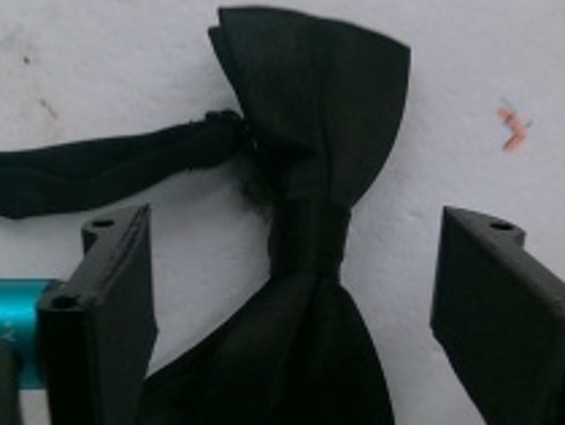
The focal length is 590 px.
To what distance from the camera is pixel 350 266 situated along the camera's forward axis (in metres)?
0.14

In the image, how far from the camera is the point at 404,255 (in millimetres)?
137

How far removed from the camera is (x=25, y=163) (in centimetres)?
12.8

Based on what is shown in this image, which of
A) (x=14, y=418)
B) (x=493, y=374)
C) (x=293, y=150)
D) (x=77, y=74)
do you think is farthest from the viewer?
(x=77, y=74)

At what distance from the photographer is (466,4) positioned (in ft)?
0.51

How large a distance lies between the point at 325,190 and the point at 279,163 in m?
0.01

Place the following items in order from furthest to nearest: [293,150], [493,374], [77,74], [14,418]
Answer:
1. [77,74]
2. [293,150]
3. [493,374]
4. [14,418]

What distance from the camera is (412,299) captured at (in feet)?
0.44

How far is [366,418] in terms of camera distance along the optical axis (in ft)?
0.40

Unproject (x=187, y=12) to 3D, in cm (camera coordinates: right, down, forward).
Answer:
(-2.5, -5.3, 15.4)

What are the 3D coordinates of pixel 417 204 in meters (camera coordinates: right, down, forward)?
(0.031, -0.002, 0.141)

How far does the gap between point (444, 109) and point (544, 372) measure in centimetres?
8.6

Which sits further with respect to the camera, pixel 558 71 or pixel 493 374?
pixel 558 71

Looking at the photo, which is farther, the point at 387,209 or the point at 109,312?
the point at 387,209

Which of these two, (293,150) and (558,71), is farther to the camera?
(558,71)

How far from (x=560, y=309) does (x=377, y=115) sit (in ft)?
0.19

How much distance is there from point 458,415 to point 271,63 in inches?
3.29

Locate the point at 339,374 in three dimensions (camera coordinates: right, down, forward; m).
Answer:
(0.011, 0.033, 0.120)

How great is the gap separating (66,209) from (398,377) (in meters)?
0.09

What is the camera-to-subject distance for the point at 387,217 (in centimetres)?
14.0

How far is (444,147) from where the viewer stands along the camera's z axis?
0.474 feet

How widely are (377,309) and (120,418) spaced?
71 mm

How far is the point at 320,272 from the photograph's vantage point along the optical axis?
123 mm
